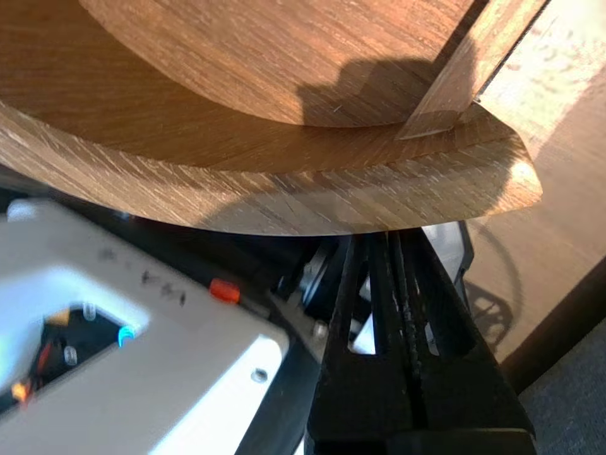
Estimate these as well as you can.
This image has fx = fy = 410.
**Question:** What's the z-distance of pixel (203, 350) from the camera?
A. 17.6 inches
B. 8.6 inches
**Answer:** B.

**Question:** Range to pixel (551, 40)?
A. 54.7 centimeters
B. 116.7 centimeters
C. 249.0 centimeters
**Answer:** A.

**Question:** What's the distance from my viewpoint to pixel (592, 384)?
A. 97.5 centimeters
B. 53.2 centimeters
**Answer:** B.

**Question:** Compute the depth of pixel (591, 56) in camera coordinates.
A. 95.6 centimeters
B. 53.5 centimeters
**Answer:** B.

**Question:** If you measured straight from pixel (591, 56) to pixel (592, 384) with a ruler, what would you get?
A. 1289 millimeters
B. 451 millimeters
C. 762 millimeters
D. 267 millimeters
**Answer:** B.

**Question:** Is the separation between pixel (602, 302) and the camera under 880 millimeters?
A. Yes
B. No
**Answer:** A.

